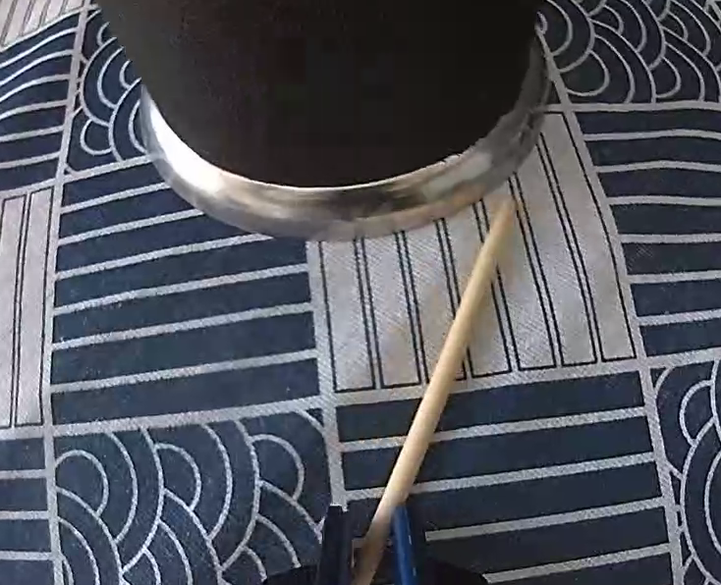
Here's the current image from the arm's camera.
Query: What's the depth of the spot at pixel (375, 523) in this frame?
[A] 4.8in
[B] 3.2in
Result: [A] 4.8in
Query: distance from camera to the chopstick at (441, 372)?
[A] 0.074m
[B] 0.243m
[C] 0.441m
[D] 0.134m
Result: [D] 0.134m
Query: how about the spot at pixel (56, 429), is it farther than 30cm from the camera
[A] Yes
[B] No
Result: [B] No
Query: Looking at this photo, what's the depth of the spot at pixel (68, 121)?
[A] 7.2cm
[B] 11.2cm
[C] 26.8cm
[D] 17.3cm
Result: [D] 17.3cm
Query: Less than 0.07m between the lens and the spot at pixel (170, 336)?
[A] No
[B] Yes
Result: [A] No
